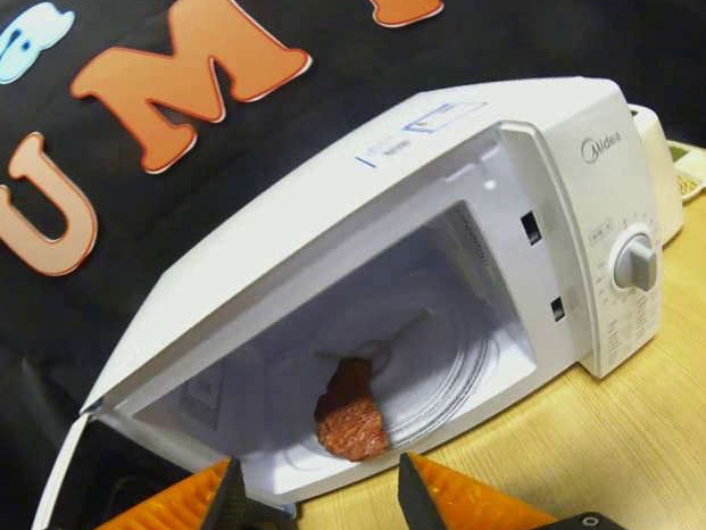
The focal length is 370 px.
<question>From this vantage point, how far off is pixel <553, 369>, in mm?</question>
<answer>267mm</answer>
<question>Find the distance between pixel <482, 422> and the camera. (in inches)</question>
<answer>11.5in</answer>
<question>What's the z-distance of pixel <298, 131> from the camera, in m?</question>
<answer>0.577m</answer>
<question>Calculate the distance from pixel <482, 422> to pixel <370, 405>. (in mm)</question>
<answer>112mm</answer>
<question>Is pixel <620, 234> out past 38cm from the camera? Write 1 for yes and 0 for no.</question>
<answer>0</answer>
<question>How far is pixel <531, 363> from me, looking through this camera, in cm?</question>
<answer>27.0cm</answer>
